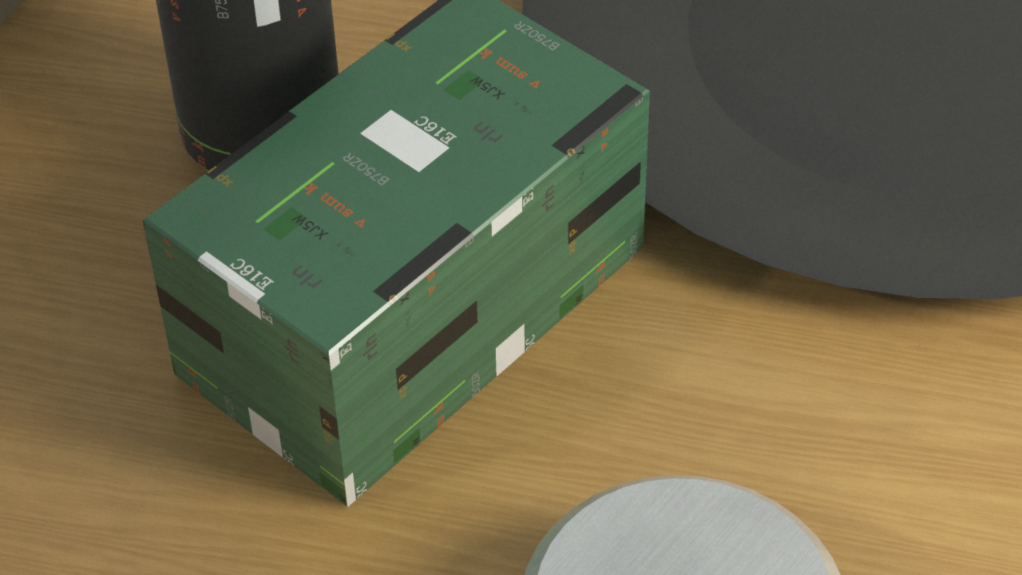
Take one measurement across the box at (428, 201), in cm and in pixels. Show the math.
Actual size ≈ 15.1 cm
Edge pixels: (206, 398), (593, 57)
Size in the image = sqrt((593 - 206)^2 + (398 - 57)^2) = 516 px
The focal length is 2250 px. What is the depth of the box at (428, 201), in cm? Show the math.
Depth = focal length * actual size / size in the image = 2250 * 15.1 / 516 = 65.8 cm
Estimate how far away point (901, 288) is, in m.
0.662
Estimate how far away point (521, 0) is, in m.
0.776
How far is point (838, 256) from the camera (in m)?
0.675
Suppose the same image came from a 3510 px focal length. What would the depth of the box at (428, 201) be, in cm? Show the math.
Depth = focal length * actual size / size in the image = 3510 * 15.1 / 516 = 102.7 cm
